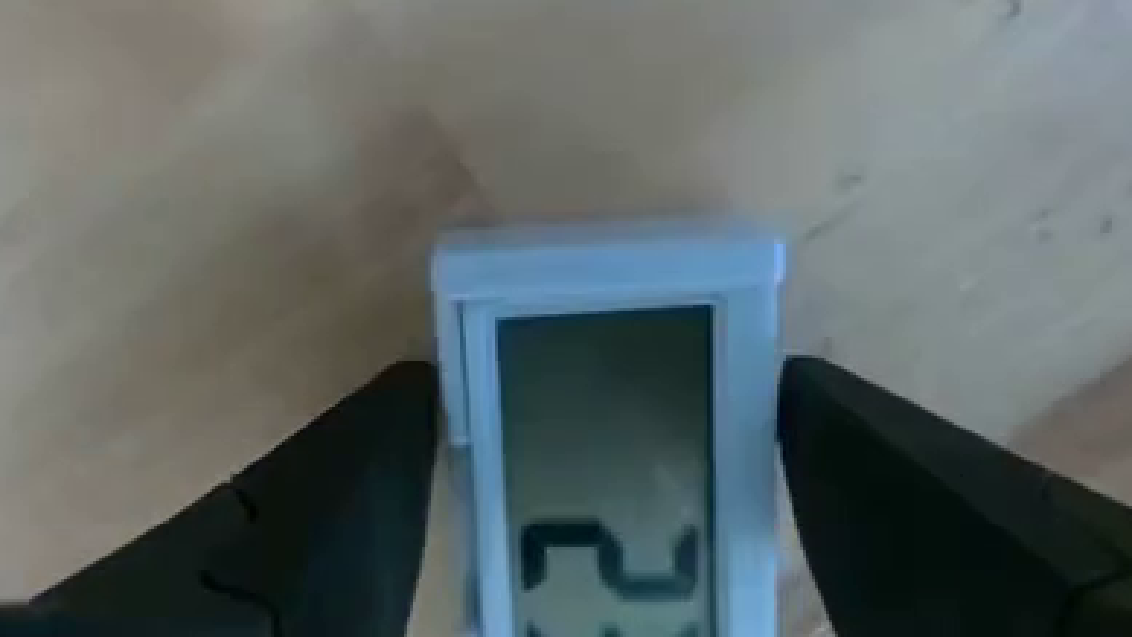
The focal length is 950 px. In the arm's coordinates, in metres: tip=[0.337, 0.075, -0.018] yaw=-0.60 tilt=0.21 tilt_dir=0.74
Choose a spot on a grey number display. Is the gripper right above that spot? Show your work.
Grey number display: pixel (609, 472)
Where the gripper would land: (627, 410)
Gap right in the image ≈ -0.005 m
Gap up in the image ≈ -0.002 m
Image right, in the arm's axes = (cos(yaw), sin(yaw)) = (cos(-0.60), sin(-0.60)) = (0.825, -0.565)
Image up, in the arm's axes = (-sin(yaw), cos(yaw)) = (0.565, 0.825)
Move = gap right × image right + gap up × image up = -0.005 × (0.825, -0.565) + (-0.002) × (0.565, 0.825) = (-0.005, 0.001) m
Goal = tip + move = (0.337, 0.075) + (-0.005, 0.001) = (0.332, 0.076) m
Distance to move = √((-0.005)² + 0.001²) = 0.005 m
Lined up (within 0.02 m)? 0.005 < 0.02, so yes
